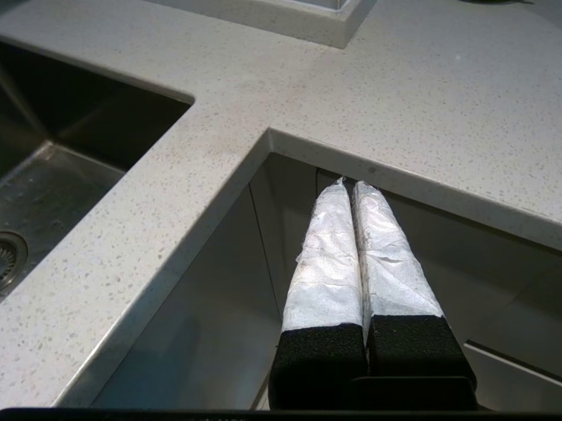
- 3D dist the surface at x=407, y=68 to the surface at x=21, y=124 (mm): 665
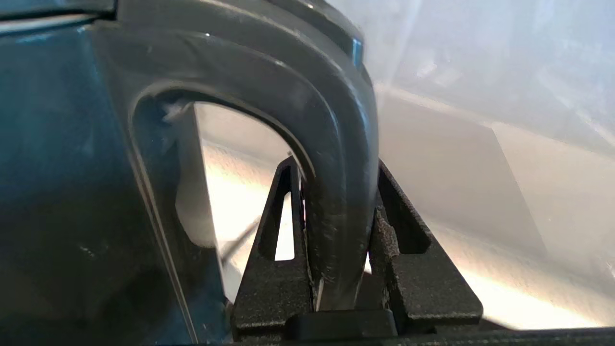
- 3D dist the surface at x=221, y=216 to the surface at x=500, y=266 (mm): 310
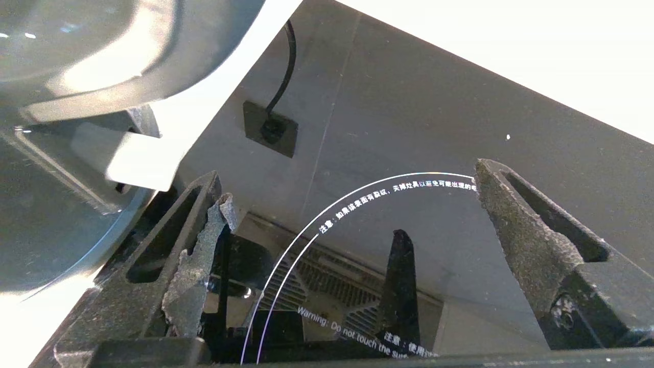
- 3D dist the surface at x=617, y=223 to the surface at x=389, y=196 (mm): 123
